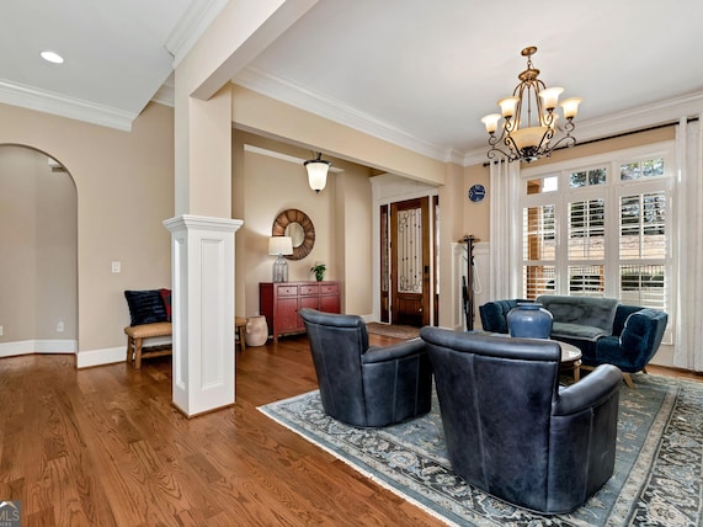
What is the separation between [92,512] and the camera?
1.57 metres

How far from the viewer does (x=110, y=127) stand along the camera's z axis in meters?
3.95

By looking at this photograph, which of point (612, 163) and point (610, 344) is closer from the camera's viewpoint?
point (610, 344)

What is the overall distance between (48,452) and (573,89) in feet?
17.2

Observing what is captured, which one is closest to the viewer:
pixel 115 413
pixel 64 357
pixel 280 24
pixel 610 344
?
pixel 280 24

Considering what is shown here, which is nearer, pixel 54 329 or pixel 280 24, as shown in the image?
pixel 280 24

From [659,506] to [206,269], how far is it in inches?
115

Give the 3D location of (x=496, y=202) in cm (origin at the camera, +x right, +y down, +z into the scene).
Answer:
(212, -90, 535)

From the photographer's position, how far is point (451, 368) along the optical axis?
1707 millimetres

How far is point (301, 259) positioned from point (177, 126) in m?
3.57

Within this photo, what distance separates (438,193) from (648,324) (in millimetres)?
3309

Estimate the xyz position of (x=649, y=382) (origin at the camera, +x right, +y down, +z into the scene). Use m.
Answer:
(2.85, 1.14, 3.56)

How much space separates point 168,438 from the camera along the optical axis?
2271 mm

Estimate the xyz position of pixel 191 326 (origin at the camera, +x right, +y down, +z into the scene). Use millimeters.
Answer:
(-1197, 473, 2611)

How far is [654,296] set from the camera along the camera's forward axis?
4.23 meters

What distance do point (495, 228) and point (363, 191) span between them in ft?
8.97

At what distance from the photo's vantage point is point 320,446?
2208mm

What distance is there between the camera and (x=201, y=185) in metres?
2.69

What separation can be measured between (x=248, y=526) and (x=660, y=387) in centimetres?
378

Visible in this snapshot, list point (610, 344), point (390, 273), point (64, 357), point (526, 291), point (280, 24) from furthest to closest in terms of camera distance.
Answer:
point (390, 273) > point (526, 291) > point (64, 357) > point (610, 344) > point (280, 24)

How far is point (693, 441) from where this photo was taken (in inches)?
93.4

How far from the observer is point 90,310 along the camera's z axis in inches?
151

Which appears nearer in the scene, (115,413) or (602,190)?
(115,413)
